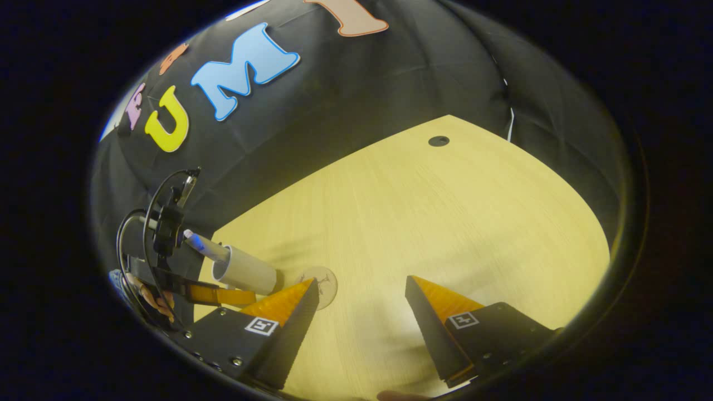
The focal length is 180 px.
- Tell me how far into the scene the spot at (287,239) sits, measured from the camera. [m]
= 0.392
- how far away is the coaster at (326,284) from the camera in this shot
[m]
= 0.257
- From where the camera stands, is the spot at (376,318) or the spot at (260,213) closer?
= spot at (376,318)
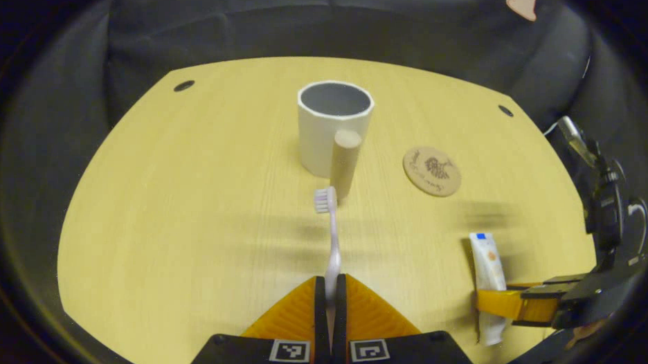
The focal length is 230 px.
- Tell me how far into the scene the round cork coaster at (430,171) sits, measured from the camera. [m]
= 0.309
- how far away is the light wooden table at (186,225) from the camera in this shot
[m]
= 0.240
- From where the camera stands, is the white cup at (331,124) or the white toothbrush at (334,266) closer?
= white toothbrush
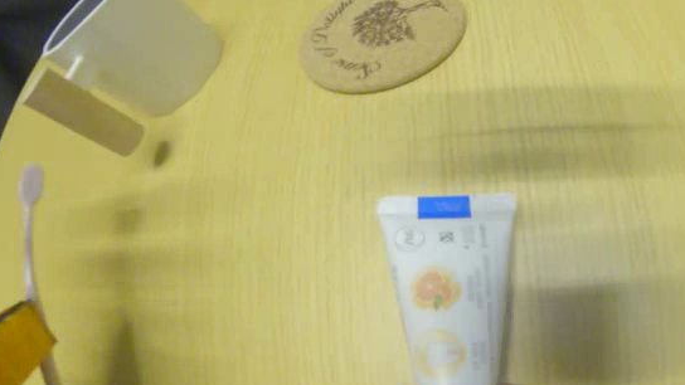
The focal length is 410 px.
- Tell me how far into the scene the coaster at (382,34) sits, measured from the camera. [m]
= 0.202
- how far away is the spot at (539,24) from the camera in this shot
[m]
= 0.171
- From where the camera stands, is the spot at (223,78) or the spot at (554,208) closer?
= spot at (554,208)
